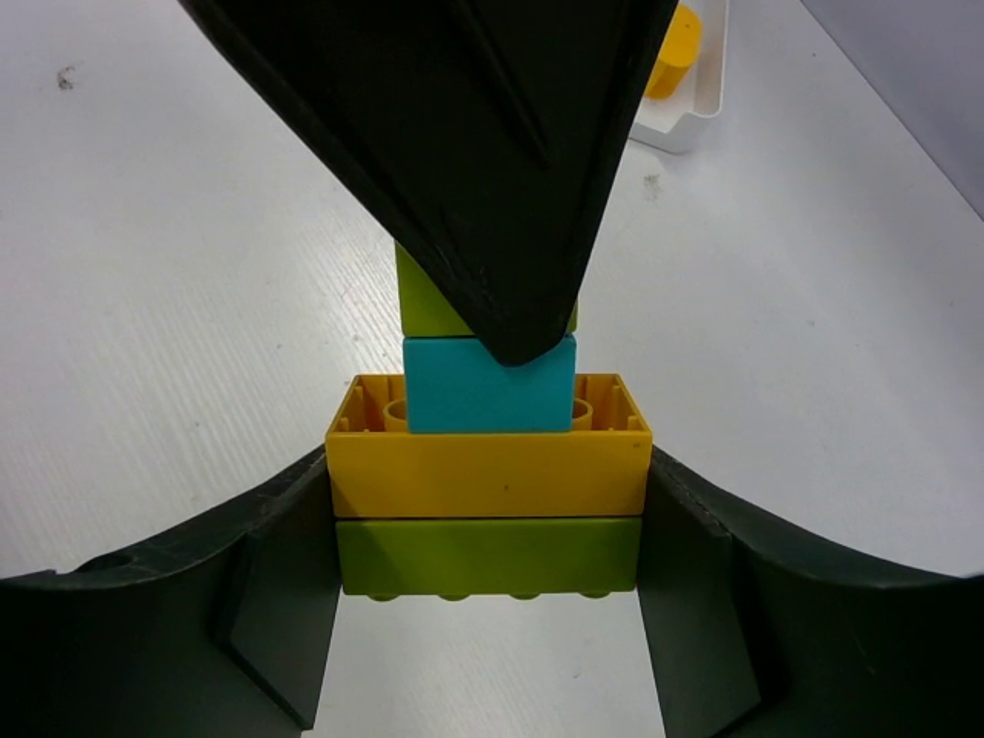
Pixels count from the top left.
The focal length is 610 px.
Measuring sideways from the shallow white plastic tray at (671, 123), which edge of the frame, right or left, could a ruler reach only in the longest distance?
Left.
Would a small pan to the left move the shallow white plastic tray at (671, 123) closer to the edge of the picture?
Yes.
